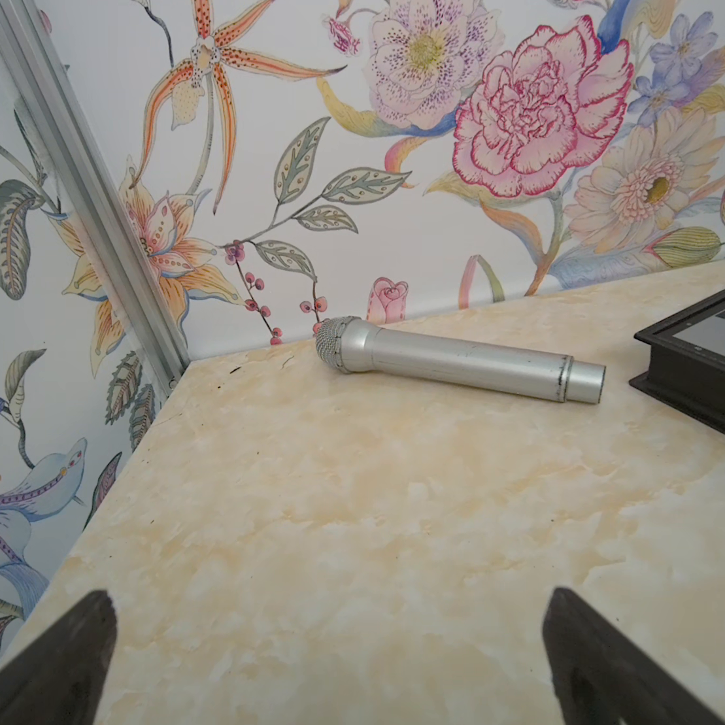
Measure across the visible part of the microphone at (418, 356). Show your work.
Physical size ≈ 22.2 cm
Edge pixels: (316, 338), (601, 390)
Size in the image = √((601 - 316)² + (390 - 338)²) = 290 px
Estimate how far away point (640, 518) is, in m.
0.226
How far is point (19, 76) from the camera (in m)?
0.393
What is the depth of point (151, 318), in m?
0.501
